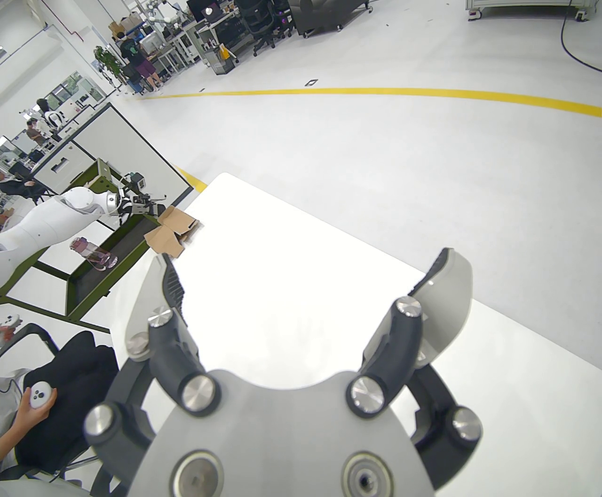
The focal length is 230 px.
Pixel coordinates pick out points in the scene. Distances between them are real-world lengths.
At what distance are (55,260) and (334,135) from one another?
126.24 inches

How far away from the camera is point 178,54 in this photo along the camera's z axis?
4609 millimetres

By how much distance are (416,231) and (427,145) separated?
624 mm

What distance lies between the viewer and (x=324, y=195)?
1410 millimetres

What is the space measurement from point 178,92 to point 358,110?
4030 millimetres

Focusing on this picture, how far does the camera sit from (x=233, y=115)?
2605 millimetres

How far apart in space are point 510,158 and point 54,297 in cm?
375.3

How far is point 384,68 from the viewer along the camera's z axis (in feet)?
6.53

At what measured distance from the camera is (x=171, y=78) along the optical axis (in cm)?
500.0

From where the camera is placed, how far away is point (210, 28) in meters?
3.38

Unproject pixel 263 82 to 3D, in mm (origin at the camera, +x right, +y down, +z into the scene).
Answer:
(-385, -1952, 2850)

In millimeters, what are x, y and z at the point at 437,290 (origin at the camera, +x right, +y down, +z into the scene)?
(52, 21, 78)

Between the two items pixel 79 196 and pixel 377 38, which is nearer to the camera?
pixel 79 196

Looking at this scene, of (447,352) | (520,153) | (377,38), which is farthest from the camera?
(377,38)

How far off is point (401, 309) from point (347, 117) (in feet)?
6.53

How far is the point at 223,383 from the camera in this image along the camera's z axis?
0.06m

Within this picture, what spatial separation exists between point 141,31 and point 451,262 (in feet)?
22.05

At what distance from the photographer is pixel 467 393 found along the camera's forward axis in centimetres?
26.7

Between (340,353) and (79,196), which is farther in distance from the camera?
(79,196)

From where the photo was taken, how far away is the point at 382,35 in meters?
2.42

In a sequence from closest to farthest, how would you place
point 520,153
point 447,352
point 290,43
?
point 447,352 → point 520,153 → point 290,43

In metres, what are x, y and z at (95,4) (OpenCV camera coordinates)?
(-3.958, -4.579, 3.895)

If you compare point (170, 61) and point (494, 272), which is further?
point (170, 61)
